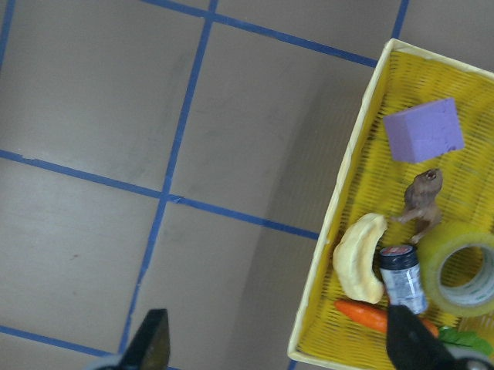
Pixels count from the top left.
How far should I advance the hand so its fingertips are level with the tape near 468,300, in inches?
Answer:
11
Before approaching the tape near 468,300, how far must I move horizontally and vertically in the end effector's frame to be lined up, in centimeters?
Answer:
right by 27 / down by 12
